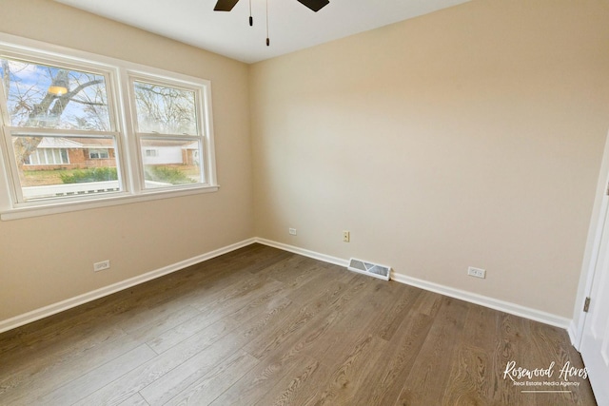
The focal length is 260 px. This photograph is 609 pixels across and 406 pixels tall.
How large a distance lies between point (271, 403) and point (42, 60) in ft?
10.2

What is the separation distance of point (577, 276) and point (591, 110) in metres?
1.24

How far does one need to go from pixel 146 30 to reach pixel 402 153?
2.90 meters

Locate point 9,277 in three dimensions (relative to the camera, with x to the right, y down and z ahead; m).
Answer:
(-2.35, 0.59, 2.10)

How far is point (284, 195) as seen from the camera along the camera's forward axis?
12.2 ft

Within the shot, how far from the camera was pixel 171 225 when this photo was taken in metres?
3.10

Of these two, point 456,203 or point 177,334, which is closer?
point 177,334

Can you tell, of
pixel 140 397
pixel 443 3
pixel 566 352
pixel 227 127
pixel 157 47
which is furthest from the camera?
pixel 227 127

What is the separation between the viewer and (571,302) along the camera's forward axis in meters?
2.08

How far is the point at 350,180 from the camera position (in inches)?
121

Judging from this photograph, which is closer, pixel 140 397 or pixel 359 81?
pixel 140 397

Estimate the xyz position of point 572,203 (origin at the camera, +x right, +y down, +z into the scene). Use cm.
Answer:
(203, 1, 199)

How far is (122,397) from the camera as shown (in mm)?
1525

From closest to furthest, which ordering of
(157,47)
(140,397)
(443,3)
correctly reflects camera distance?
(140,397)
(443,3)
(157,47)

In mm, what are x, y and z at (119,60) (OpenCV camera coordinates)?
(-1776, -1369, 2523)

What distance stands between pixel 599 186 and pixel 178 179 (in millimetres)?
3892

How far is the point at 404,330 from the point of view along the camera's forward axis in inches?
82.5

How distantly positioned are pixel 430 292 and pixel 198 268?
2.63m

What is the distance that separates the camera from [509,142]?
2.15 metres

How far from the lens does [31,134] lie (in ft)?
7.04

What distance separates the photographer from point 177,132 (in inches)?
125

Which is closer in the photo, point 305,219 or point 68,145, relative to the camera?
point 68,145

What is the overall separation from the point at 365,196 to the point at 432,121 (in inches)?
39.3
